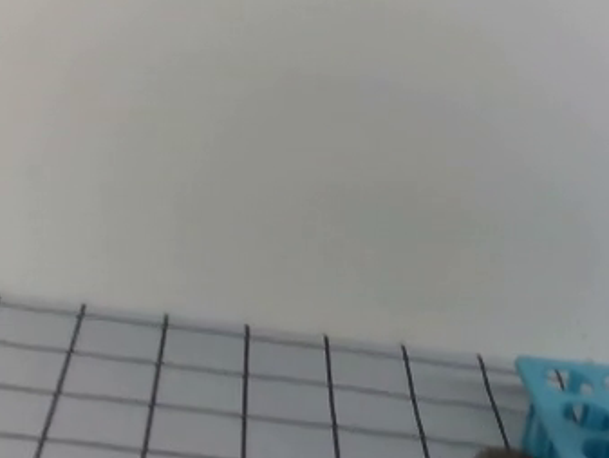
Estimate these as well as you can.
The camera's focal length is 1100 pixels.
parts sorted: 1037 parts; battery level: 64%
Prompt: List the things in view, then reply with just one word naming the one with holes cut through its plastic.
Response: Basket

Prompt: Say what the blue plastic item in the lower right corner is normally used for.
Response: It looks like a basket, which is normally used for holding or storing small items.

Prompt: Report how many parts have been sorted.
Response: 1037 parts have been sorted.

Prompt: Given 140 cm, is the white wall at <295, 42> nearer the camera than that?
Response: Yep.

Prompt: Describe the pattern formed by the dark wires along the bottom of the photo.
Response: The dark wires cross each other to form a grid of open squares.

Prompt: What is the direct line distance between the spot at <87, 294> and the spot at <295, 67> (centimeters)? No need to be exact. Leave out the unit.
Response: 20

